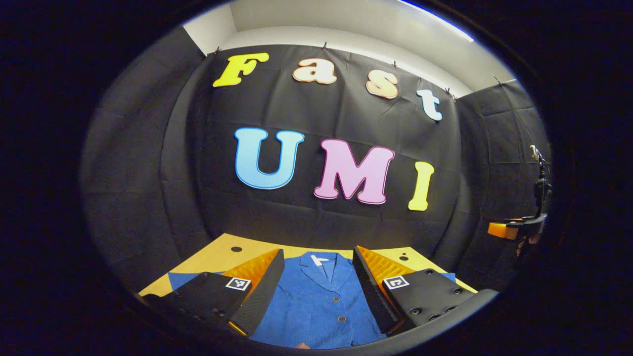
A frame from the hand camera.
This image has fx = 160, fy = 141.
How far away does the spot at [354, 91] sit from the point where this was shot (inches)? 27.5
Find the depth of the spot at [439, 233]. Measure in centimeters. 78.3
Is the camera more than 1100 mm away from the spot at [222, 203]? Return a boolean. False
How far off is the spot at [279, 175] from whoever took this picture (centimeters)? 70.7
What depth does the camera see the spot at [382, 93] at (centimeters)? 71.0
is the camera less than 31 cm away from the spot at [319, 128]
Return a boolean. False
